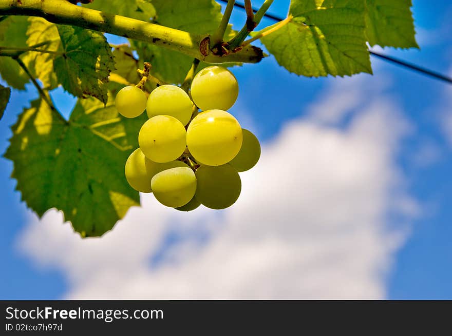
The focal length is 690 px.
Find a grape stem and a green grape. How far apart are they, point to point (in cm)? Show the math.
Grape stem: at (268, 30), depth ≈ 24.9 cm
Green grape: at (214, 137), depth ≈ 21.4 cm
Gap across the image ≈ 4.5 cm
Depth gap = 24.9 - 21.4 = 3.5 cm
Straight-line distance = √(gap across the image² + depth gap²) = √(4.5² + 3.5²) = 5.7 cm
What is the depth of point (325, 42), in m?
0.271
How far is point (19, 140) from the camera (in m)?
0.334
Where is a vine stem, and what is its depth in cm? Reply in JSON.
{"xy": [39, 88], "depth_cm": 32.0}
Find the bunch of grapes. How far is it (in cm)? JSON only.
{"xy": [189, 142], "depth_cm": 22.0}
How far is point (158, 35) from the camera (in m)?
0.225
